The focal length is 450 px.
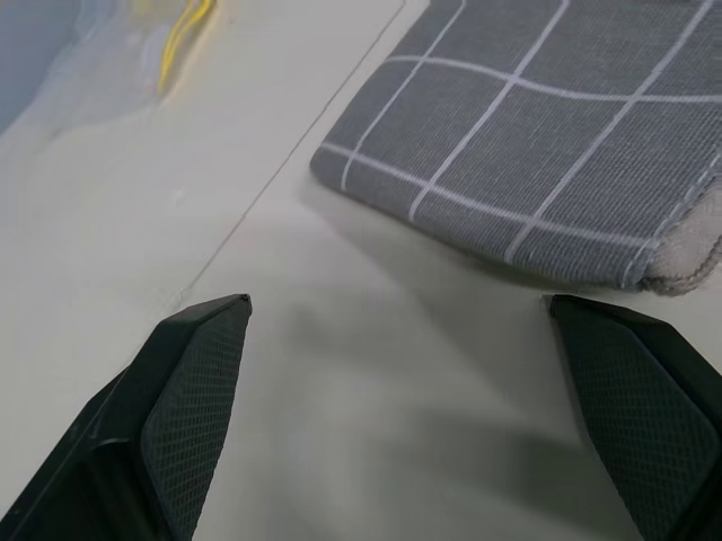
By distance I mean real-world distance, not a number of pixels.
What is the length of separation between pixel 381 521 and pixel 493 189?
7.9 cm

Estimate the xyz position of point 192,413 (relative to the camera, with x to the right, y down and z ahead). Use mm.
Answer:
(-27, 23, 71)

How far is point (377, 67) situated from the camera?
172 mm

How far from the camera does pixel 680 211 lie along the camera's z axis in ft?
0.261

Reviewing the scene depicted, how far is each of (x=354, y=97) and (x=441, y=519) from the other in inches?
5.39

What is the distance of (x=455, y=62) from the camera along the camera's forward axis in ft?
0.448

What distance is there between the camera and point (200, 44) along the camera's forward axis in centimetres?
28.2

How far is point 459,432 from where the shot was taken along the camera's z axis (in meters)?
0.098

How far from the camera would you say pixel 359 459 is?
102 mm

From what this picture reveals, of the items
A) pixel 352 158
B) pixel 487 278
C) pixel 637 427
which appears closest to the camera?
pixel 637 427

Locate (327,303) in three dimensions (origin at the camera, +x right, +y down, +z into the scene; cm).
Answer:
(-0.9, 0.9, 12.8)

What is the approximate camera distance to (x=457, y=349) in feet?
0.348

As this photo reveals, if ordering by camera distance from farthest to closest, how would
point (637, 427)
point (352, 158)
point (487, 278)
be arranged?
point (352, 158) > point (487, 278) > point (637, 427)

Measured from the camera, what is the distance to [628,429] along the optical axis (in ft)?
0.237

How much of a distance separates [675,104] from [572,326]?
0.051 metres

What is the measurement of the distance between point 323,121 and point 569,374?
13.0 centimetres

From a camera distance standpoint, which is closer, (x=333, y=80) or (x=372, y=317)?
(x=372, y=317)

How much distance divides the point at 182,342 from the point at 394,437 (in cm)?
5.6

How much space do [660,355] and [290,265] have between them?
0.103 m

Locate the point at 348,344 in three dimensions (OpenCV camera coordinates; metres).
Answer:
(-0.003, 0.019, 0.118)

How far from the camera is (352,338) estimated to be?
0.118 m

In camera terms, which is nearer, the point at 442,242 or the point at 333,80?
the point at 442,242

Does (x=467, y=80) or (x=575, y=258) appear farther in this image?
(x=467, y=80)
